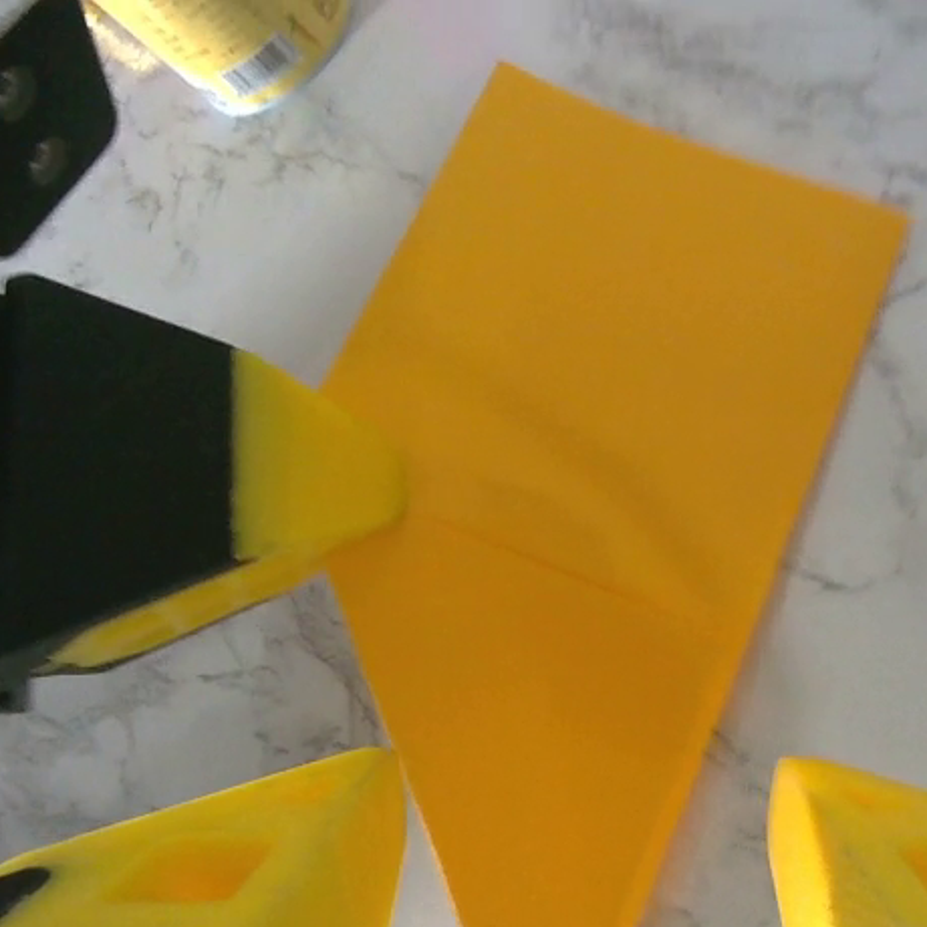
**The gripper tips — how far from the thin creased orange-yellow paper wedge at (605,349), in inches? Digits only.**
4.5

